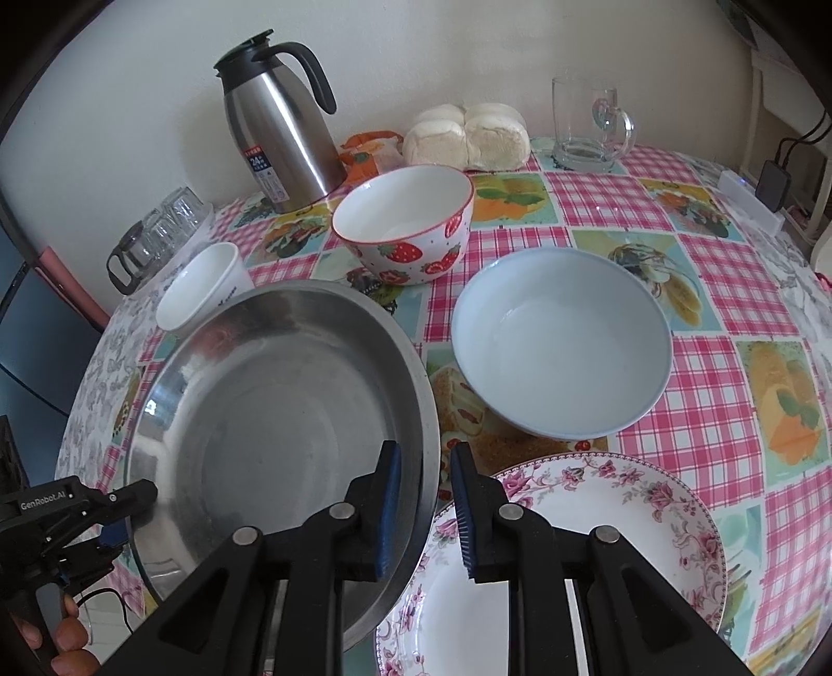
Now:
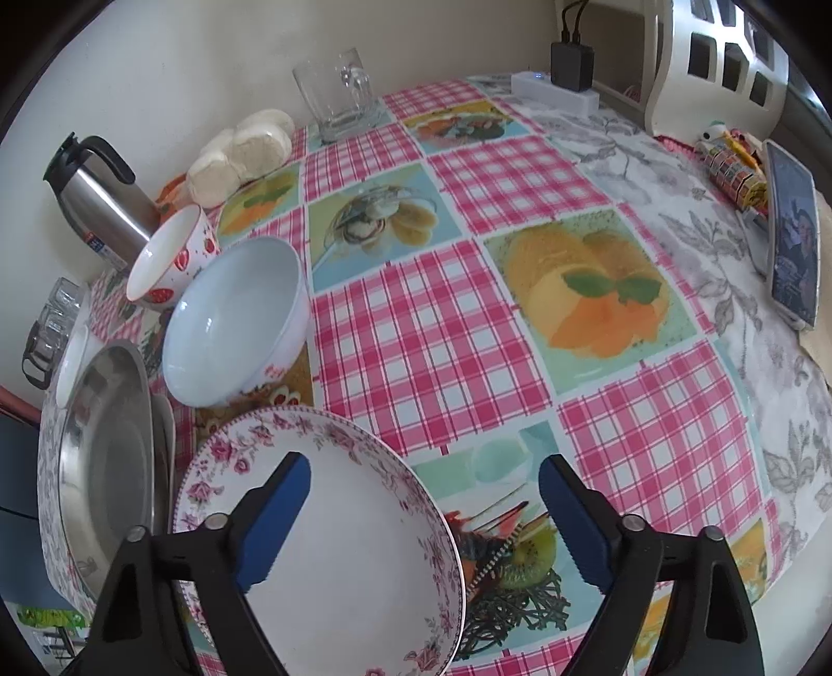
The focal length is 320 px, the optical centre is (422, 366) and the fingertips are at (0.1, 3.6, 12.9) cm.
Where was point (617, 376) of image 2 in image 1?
[793, 480]
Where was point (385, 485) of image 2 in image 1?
[674, 542]
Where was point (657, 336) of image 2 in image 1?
[813, 455]
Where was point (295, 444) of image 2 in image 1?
[599, 493]
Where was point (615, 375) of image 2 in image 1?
[792, 479]
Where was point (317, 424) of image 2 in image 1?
[647, 479]
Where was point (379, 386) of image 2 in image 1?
[670, 450]
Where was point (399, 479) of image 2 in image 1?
[697, 538]
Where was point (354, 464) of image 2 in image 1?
[653, 521]
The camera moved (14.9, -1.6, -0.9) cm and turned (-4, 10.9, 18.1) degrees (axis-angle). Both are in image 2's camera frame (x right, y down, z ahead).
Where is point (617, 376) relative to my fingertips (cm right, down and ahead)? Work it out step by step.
In image 1: (793, 480)
Lens distortion: too large to triangulate
Depth by eye ≈ 15.3 cm
Right of the camera ≈ 10.8 cm
Down from the camera ≈ 0.5 cm
From the fingertips = (right, down, depth) - fingertips = (10.8, 0.5, 15.3) - (0.1, 3.6, 12.9) = (10.7, -3.1, 2.4) cm
Between the fingers? no
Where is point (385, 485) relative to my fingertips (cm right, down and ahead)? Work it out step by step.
In image 1: (674, 542)
Lens distortion: too large to triangulate
Depth by eye ≈ 14.9 cm
Right of the camera ≈ -1.8 cm
Down from the camera ≈ 5.8 cm
From the fingertips = (right, down, depth) - fingertips = (-1.8, 5.8, 14.9) - (0.1, 3.6, 12.9) = (-1.9, 2.2, 2.0) cm
Between the fingers? no
